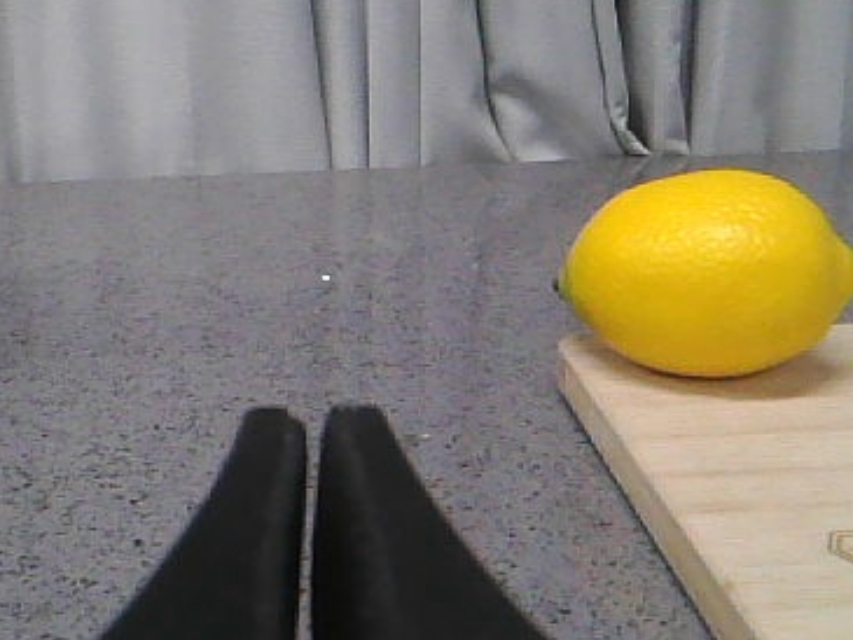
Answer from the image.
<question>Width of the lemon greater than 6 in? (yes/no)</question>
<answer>No.</answer>
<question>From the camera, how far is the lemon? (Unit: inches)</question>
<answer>13.8 in.</answer>
